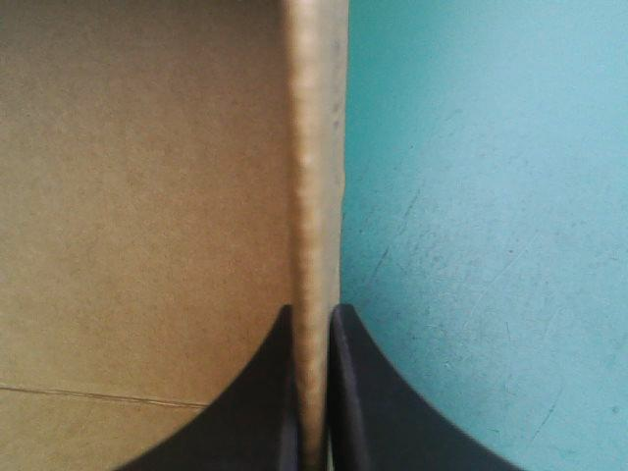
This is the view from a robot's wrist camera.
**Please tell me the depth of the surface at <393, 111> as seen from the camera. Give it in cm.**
Looks like 41.2 cm.

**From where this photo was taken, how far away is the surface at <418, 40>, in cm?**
Looks like 43.0 cm.

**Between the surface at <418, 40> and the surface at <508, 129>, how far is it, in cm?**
I get 11.4 cm.

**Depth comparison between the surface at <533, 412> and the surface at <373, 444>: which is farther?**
It's the surface at <533, 412>.

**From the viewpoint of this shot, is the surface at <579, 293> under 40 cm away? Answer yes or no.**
Yes.

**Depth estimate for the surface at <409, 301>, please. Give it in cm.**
Close to 35.8 cm.

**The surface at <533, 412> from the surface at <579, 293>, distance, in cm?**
It's about 8.6 cm.

